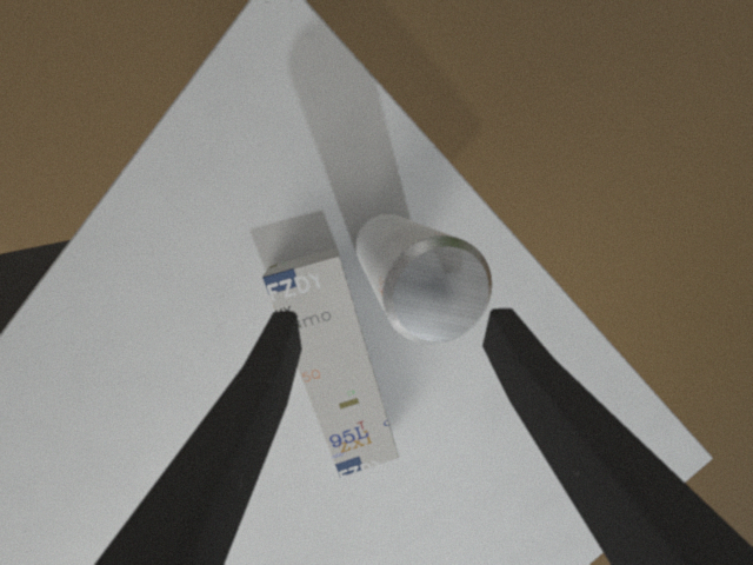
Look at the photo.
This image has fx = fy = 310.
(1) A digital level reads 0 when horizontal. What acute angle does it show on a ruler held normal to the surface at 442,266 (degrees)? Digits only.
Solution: 90
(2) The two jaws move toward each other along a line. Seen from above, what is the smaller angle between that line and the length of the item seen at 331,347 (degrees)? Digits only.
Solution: 76
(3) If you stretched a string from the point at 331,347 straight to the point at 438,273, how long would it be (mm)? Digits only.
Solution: 140
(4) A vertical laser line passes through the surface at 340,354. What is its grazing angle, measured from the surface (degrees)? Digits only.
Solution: 90
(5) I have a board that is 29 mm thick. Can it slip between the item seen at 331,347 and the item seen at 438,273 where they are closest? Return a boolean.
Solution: False
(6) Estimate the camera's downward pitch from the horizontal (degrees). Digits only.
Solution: 71
